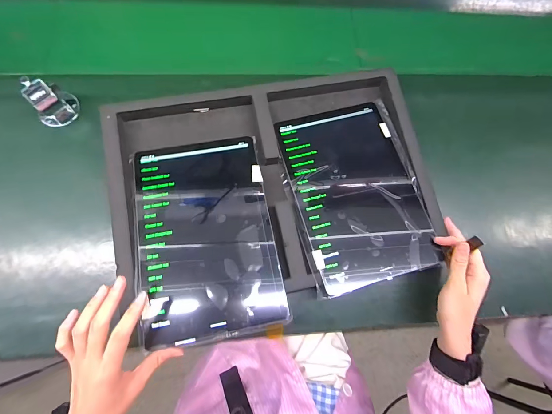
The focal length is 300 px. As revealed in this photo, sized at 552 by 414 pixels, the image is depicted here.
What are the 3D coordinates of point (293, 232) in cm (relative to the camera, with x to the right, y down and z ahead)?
(2.3, 3.3, 39.5)

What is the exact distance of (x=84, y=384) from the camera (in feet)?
0.945

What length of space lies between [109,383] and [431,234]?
1.335 ft

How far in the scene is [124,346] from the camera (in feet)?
0.953

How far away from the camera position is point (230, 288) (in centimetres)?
36.1

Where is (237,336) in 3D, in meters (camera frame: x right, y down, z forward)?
(-0.045, 0.152, 0.349)

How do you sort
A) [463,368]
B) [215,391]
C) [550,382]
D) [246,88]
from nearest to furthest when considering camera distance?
[463,368] → [246,88] → [215,391] → [550,382]

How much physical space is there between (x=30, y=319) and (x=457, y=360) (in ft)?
1.734

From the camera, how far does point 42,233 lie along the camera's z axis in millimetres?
400

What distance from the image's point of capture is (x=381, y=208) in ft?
1.345

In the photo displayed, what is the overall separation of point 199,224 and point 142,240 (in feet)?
0.234

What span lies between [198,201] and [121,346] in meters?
0.185

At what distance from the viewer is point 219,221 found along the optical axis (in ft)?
1.277

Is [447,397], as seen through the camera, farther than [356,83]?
No

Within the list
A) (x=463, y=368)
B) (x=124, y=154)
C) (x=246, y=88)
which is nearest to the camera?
(x=463, y=368)

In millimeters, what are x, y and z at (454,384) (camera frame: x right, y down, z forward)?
(208, 208, 349)

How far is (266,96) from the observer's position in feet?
1.423

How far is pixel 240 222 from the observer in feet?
1.285

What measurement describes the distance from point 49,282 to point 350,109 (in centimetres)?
49.0

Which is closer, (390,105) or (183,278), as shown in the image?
(183,278)

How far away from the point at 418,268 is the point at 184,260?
0.985 ft

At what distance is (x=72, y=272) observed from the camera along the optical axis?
39.1 cm

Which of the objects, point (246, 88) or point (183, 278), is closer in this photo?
point (183, 278)
